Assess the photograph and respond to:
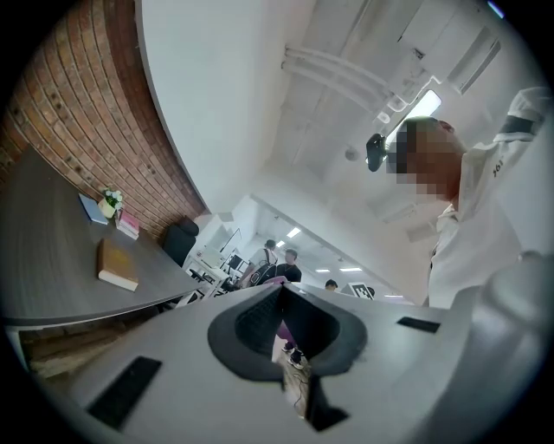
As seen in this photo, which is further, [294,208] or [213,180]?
[294,208]

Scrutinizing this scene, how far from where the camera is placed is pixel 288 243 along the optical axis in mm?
5408

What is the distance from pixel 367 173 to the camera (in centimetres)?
196.1

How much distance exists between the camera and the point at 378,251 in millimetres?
2400

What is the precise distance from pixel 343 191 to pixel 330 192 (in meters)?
0.288

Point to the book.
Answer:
[115,266]

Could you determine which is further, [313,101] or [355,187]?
[355,187]

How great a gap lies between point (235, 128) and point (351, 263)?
9.469 feet

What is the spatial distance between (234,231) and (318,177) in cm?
232.6

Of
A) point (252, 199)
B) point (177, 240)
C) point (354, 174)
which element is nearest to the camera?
point (177, 240)

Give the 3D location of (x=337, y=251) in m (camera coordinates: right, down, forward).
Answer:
(1.070, 0.601, 2.282)

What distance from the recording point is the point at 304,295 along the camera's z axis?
8.3 centimetres

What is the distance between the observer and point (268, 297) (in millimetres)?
85

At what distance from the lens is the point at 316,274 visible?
571.9cm

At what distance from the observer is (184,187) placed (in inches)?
47.75

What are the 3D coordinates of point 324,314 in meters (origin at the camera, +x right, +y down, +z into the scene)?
(0.025, 0.054, 0.062)

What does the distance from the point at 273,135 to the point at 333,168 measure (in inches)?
48.89

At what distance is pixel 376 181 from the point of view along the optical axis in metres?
1.973
